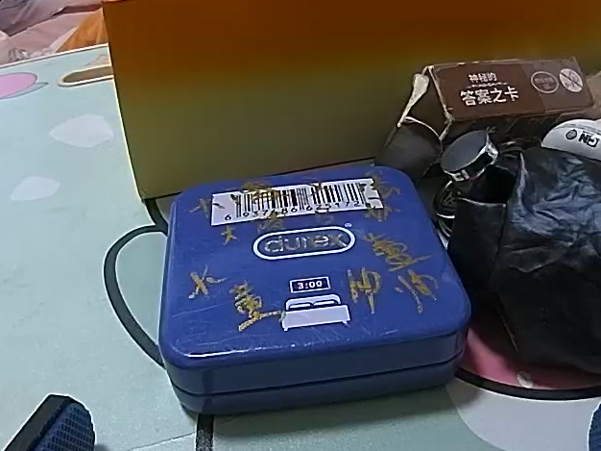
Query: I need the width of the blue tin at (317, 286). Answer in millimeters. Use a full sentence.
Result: The span of the blue tin at (317, 286) from edge to edge is 62 millimeters.
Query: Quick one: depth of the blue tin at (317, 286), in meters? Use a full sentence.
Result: The camera is separated from the blue tin at (317, 286) by 0.121 meters.
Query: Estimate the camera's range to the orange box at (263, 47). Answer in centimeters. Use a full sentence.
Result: The z-distance from the camera to the orange box at (263, 47) is 16.6 centimeters.
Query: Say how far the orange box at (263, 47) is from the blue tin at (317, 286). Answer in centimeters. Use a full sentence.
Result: Taking depth into account, the orange box at (263, 47) and the blue tin at (317, 286) are 8.1 centimeters apart.
